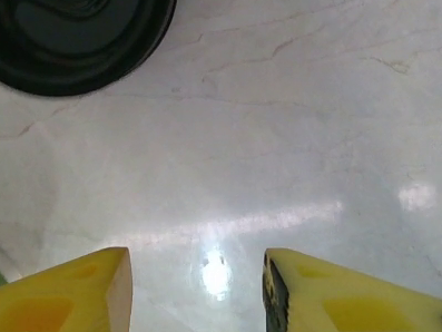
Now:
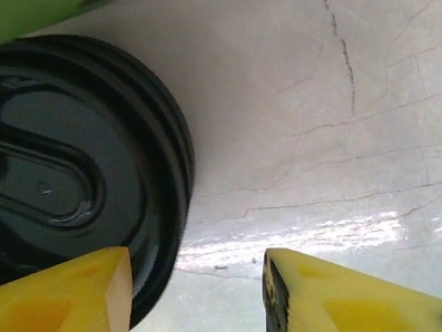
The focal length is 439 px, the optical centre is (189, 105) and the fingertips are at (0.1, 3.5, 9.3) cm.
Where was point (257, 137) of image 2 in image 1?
out of view
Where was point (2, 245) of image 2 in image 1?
[19, 33]
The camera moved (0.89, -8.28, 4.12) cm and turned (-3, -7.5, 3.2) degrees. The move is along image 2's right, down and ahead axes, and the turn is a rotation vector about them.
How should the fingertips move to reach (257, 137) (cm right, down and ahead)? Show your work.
Same point in image 1: out of view, so can't triangulate
Depth ~ 15.1 cm
Right of the camera = (x - centre x) * depth / focal length = (257 - 189) * 15.1 / 439 = 2.3 cm
Down from the camera = (y - centre y) * depth / focal length = (137 - 105) * 15.1 / 439 = 1.1 cm
From the fingertips = (right, down, depth) - fingertips = (2.3, 1.1, 15.1) - (0.1, 3.5, 9.3) = (2.2, -2.4, 5.8) cm
Between the fingers? no
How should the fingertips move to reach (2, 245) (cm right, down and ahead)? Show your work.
Same point in image 1: (19, 33)
Lens distortion: small
Corrected for the turn = (19, 33) rotated by (3, 7.5, -3.2) degrees = (77, 20)
Parallax in y = 20 - 245 = -225 px
Pixels from centre = 20 - 105 = -85 px
Depth = (focal length * move down - pixels from centre * move ahead) / parallax = (439 * (-8.28) - (-85) * 4.12) / (-225) = (-3634.92 - (-350.2)) / (-225) = -3284.72 / (-225) = 14.6 cm
Right of the camera = (x - centre x) * depth / focal length = (2 - 189) * 14.6 / 439 = -6.2 cm
Down from the camera = (y - centre y) * depth / focal length = (245 - 105) * 14.6 / 439 = 4.7 cm
From the fingertips = (right, down, depth) - fingertips = (-6.2, 4.7, 14.6) - (0.1, 3.5, 9.3) = (-6.3, 1.2, 5.3) cm
Between the fingers? no
